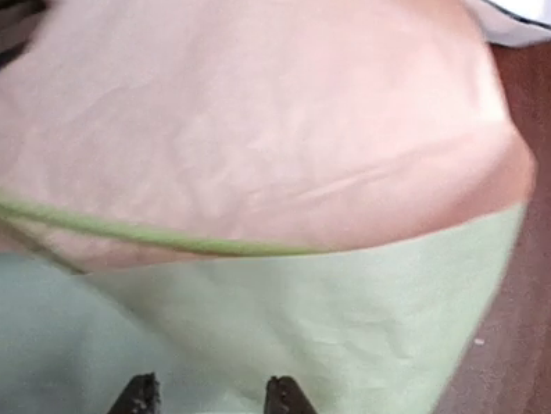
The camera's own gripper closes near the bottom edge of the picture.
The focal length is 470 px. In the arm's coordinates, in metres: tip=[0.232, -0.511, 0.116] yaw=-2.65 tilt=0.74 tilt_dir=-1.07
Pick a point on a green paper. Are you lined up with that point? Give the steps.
Green paper: pixel (307, 336)
Where the gripper would land, going straight down: (213, 353)
Gap right in the image ~ 0.040 m
Gap up in the image ~ 0.006 m
Image right, in the arm's axes = (cos(yaw), sin(yaw)) = (cos(-2.65), sin(-2.65)) = (-0.882, -0.472)
Image up, in the arm's axes = (-sin(yaw), cos(yaw)) = (0.472, -0.882)
Move = gap right * image right + gap up * image up = 0.040 * (-0.882, -0.472) + 0.006 * (0.472, -0.882) = (-0.032, -0.024) m
Target = tip + move = (0.232, -0.511) + (-0.032, -0.024) = (0.200, -0.535) m
Length of the move = sqrt((-0.032)**2 + (-0.024)**2) = 0.040 m
Lined up (within 0.02 m)? 0.040 >= 0.02, so no
